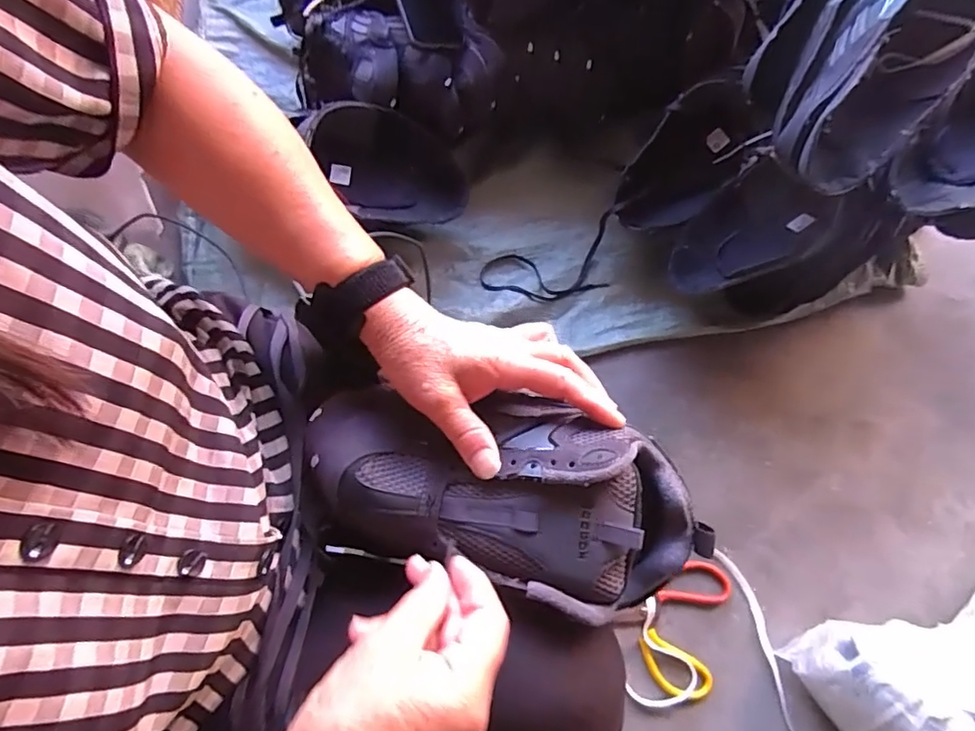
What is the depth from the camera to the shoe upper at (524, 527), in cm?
35.6
